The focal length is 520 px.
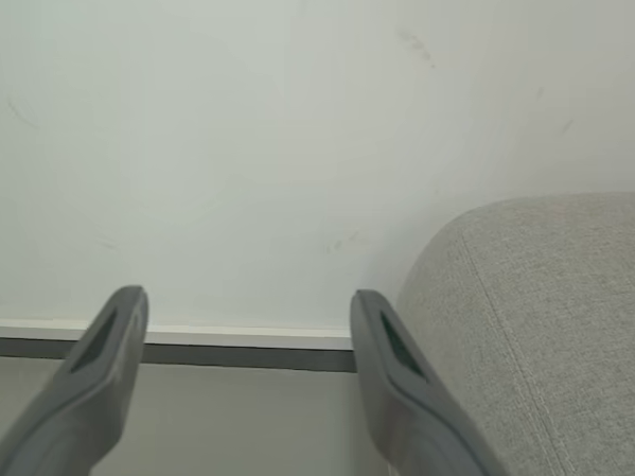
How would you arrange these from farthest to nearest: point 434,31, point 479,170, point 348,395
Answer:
point 348,395 > point 479,170 > point 434,31

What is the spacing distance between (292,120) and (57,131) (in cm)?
26.5

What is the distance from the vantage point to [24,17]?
1.634 feet

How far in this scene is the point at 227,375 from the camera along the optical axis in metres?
0.716

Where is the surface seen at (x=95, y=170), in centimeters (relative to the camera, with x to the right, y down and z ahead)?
(-25.9, -8.0, 58.1)

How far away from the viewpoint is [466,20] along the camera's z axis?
0.508 meters

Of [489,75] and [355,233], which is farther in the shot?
[355,233]

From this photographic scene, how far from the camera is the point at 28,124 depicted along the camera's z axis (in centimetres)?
55.3

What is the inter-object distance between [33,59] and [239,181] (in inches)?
9.93

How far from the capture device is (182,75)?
0.529m

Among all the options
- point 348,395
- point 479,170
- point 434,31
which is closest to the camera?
point 434,31

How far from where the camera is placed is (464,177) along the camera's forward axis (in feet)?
1.927

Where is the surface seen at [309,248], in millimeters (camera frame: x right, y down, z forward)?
(-12, 13, 634)

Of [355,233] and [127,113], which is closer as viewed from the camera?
[127,113]

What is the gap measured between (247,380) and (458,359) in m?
0.432

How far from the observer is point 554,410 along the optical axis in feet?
0.876

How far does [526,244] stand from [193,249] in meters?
0.395

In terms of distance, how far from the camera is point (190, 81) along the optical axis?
20.95 inches

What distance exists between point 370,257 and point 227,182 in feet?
0.642

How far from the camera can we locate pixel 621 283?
0.323 m

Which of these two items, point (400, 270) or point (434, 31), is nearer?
point (434, 31)

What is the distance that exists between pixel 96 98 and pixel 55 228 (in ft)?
0.606

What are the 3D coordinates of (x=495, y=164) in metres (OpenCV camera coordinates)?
(0.188, -0.078, 0.580)
